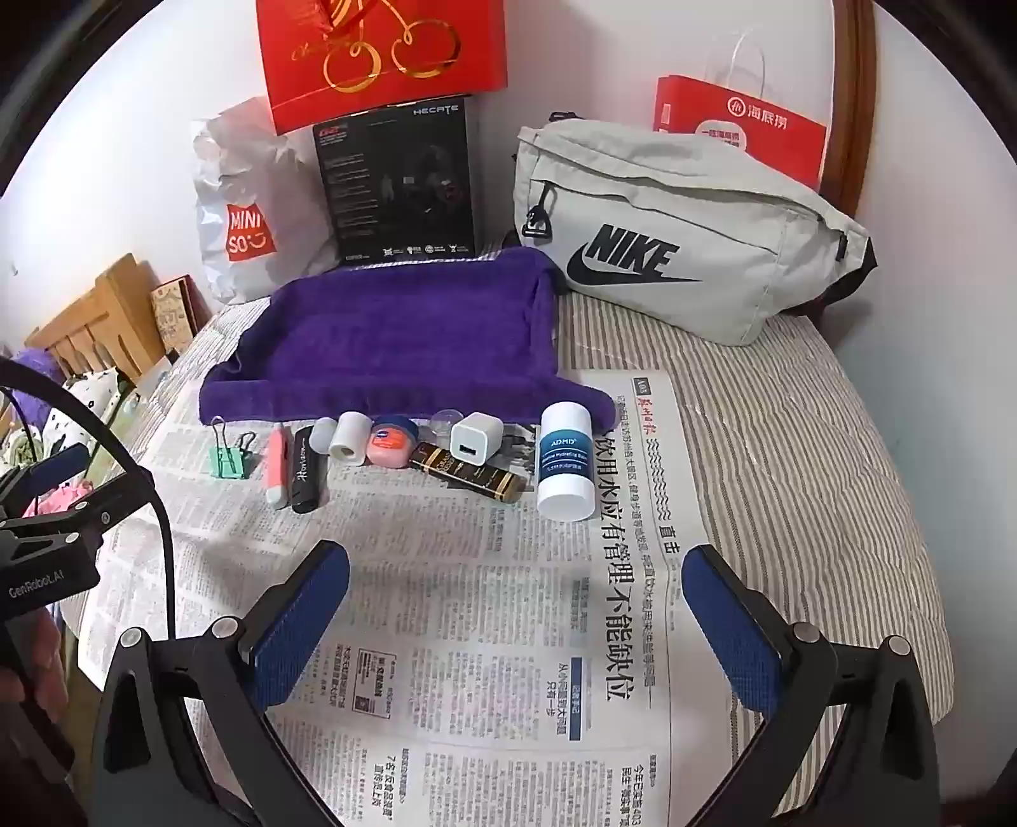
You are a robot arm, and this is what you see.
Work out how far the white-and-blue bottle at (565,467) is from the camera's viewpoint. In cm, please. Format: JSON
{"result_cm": 23.5}
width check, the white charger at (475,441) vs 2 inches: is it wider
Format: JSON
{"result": false}
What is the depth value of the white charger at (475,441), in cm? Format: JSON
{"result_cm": 26.0}
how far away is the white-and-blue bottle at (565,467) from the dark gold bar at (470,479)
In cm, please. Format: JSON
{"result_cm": 6.6}
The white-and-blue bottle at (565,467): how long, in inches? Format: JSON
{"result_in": 3.2}
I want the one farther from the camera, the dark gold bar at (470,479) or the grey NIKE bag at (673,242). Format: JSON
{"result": "grey NIKE bag"}
